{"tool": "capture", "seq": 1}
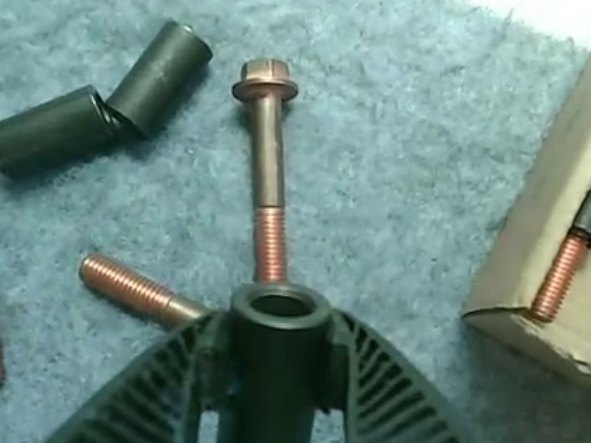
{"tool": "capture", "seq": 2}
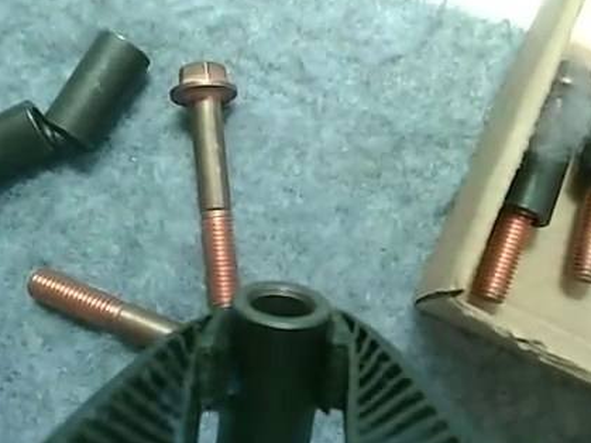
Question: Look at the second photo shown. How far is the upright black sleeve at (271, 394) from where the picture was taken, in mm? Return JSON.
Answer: {"estimate_mm": 117}

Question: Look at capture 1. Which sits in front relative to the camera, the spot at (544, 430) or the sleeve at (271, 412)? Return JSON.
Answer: {"estimate": "sleeve at (271, 412)"}

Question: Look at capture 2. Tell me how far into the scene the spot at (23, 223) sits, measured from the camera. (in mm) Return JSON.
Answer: {"estimate_mm": 197}

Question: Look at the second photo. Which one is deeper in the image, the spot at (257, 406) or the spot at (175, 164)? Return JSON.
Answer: {"estimate": "spot at (175, 164)"}

